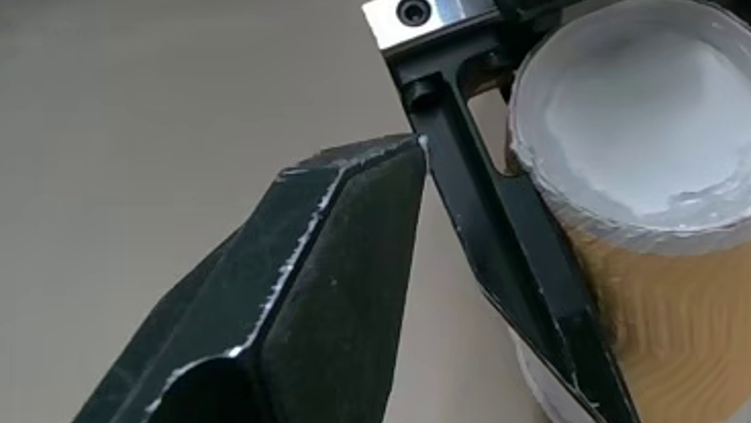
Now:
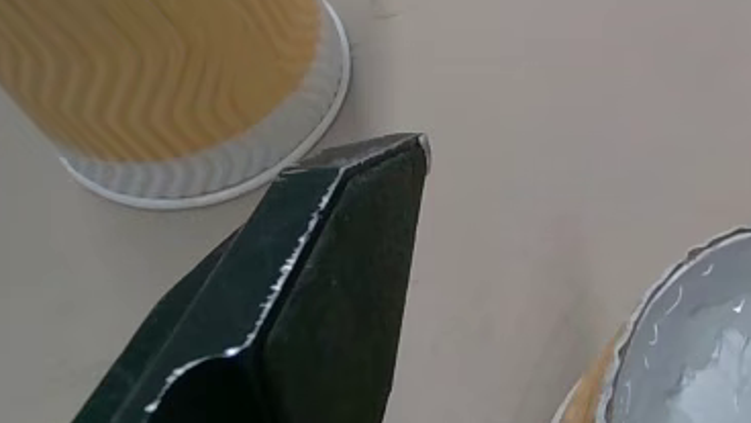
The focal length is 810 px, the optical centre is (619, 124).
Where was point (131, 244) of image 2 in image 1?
out of view
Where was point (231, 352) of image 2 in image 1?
on the gripper
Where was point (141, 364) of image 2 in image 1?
on the gripper
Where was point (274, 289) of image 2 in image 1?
on the gripper
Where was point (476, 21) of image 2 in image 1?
out of view
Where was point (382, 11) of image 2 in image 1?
out of view
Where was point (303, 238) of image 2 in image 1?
on the gripper
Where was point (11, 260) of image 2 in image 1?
out of view
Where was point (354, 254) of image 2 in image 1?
on the gripper
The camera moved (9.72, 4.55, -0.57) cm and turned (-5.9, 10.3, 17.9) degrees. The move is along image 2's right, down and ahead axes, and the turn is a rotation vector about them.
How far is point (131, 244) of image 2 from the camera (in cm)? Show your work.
Same point in image 1: out of view, so can't triangulate
Estimated depth ≈ 18.9 cm
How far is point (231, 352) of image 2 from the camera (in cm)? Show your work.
Same point in image 1: it moves with the camera, so can't triangulate
Estimated depth ≈ 5.7 cm
